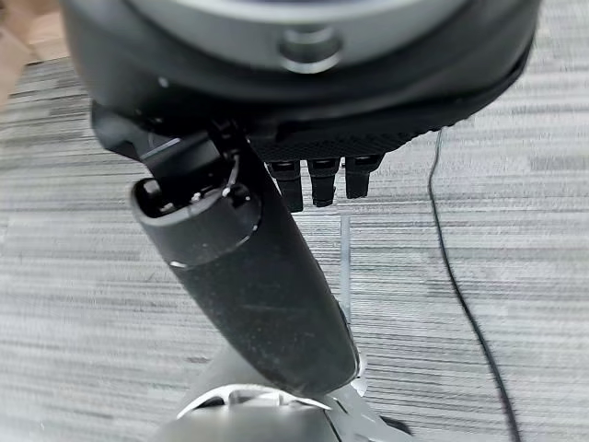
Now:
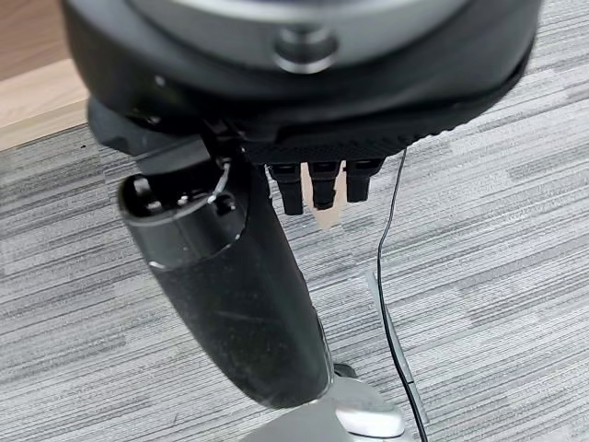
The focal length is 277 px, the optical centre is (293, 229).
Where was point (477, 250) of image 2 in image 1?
[462, 225]
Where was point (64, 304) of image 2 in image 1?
[115, 168]
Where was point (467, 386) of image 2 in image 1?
[401, 347]
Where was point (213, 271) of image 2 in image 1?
on the gripper
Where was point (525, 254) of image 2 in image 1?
[516, 245]
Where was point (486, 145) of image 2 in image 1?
[514, 126]
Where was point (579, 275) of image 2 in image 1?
[576, 288]
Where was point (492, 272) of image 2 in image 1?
[471, 251]
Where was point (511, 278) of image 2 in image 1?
[490, 264]
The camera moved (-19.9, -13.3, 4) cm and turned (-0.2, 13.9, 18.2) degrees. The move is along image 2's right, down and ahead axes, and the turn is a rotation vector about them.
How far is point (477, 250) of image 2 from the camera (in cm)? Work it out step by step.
Same point in image 1: (462, 225)
Lens distortion: small
With the camera's turn undone = (462, 225) rotated by (0.2, -13.9, -18.2) degrees = (373, 187)
Disparity in x = 373 - 477 = -104 px
Pixels from centre = 373 - 293 = 80 px
Depth = (focal length * move right - pixels from centre * move ahead) / disparity = (277 * (-19.9) - 80 * 4) / (-104) = (-5512.3 - 320) / (-104) = -5832.3 / (-104) = 56.1 cm
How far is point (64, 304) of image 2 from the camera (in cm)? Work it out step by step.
Same point in image 1: (115, 168)
Lens distortion: small
With the camera's turn undone = (115, 168) rotated by (0.2, -13.9, -18.2) degrees = (-13, 237)
Disparity in x = -13 - 64 = -77 px
Pixels from centre = -13 - 293 = -306 px
Depth = (focal length * move right - pixels from centre * move ahead) / disparity = (277 * (-19.9) - (-306) * 4) / (-77) = (-5512.3 - (-1224)) / (-77) = -4288.3 / (-77) = 55.7 cm
